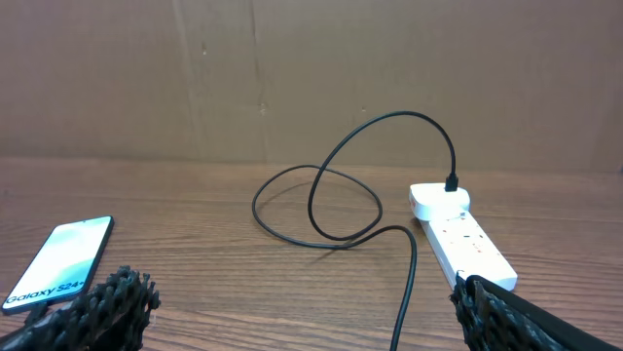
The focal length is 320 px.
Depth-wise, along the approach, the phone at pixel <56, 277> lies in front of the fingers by 200mm.
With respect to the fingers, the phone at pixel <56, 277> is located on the left.
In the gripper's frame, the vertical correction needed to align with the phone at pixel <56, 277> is 183mm down.
